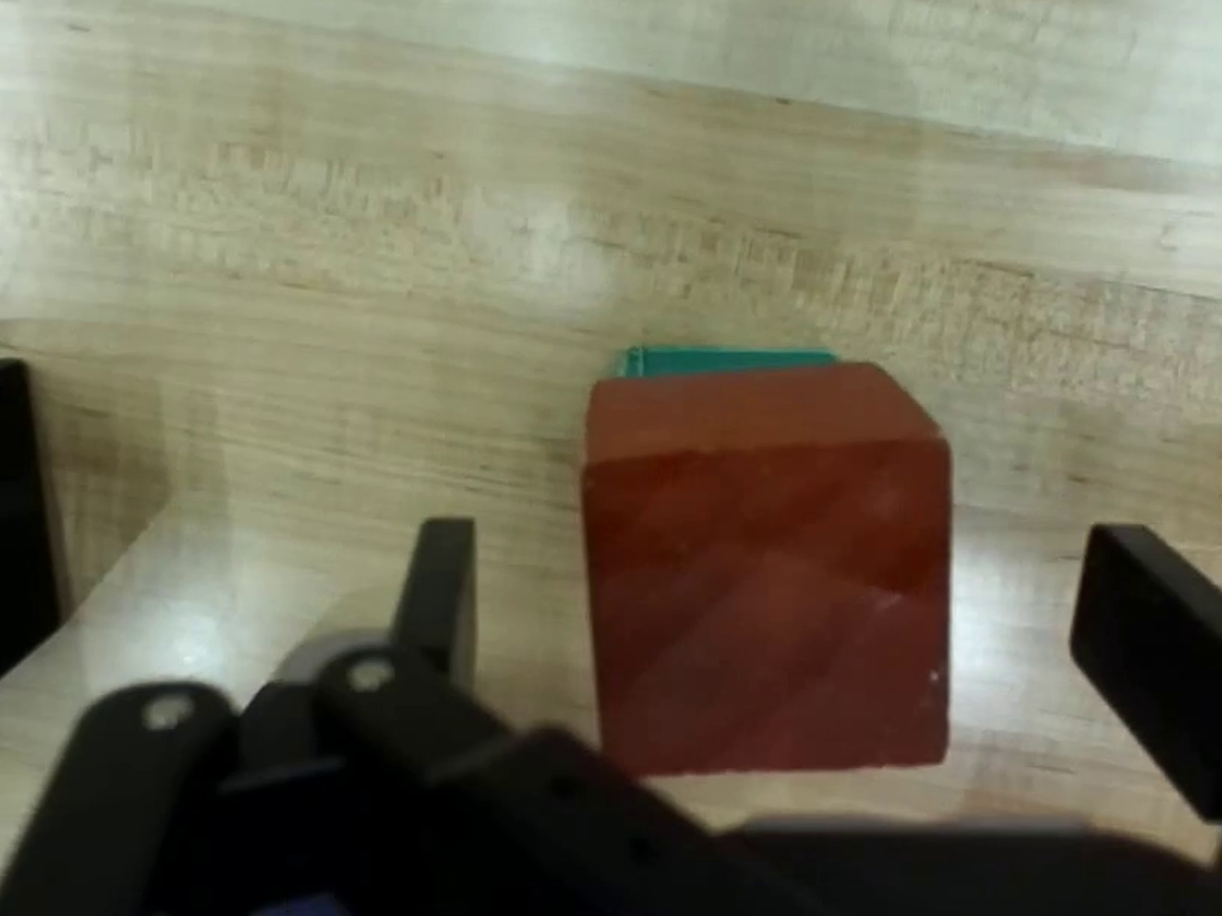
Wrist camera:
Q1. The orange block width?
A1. 4.7 centimetres

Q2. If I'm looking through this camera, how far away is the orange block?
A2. 14.5 centimetres

